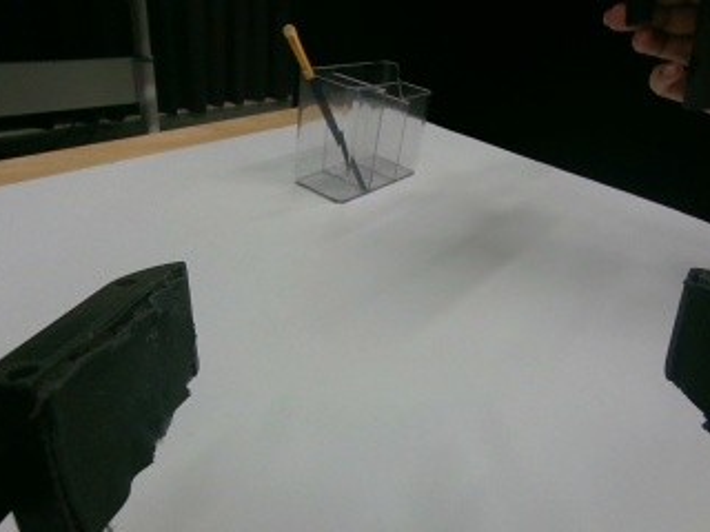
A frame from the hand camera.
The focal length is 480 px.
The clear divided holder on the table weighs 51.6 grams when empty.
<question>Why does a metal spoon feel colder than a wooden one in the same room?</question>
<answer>Metal conducts heat away from your hand faster than wood does.</answer>
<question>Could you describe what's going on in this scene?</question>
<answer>A clear, divided holder stands on a white tabletop with a slim dark tool with a yellow-orange end leaning inside it. Two dark gripper jaws frame the view in the foreground, and part of a person's hand shows at the upper right. The background is mostly dark, with a pole and a pale panel at the upper left.</answer>
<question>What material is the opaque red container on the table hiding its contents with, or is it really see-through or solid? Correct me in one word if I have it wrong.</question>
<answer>See-through</answer>
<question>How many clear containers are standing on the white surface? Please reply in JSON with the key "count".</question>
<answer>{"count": 1}</answer>
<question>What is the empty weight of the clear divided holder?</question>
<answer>51.6 grams</answer>
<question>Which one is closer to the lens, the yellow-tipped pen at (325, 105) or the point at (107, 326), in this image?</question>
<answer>the point at (107, 326)</answer>
